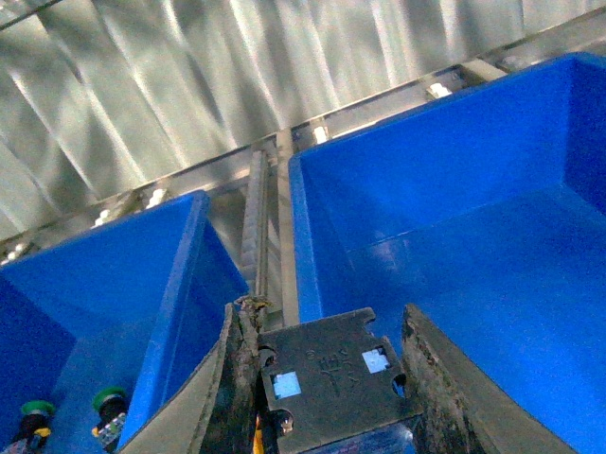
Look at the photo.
(1) Say the depth of the box at <454, 235>. A rough figure will do.
Solution: The box at <454, 235> sits about 506 mm away.
(2) Say the depth of the point at <489, 29>. A rough figure will do.
Solution: The point at <489, 29> sits about 885 mm away.
(3) Say the depth of the point at <114, 360>. A rough figure will do.
Solution: The point at <114, 360> sits about 532 mm away.
(4) Say the depth of the point at <568, 82>. A rough figure will do.
Solution: The point at <568, 82> sits about 444 mm away.
(5) Say the depth of the point at <259, 425>. A rough figure will do.
Solution: The point at <259, 425> sits about 83 mm away.
(6) Say the depth of the point at <215, 308>. A rough figure will do.
Solution: The point at <215, 308> sits about 411 mm away.
(7) Depth estimate for the point at <466, 295>, please. A rough figure will do.
Solution: I'd say 433 mm.
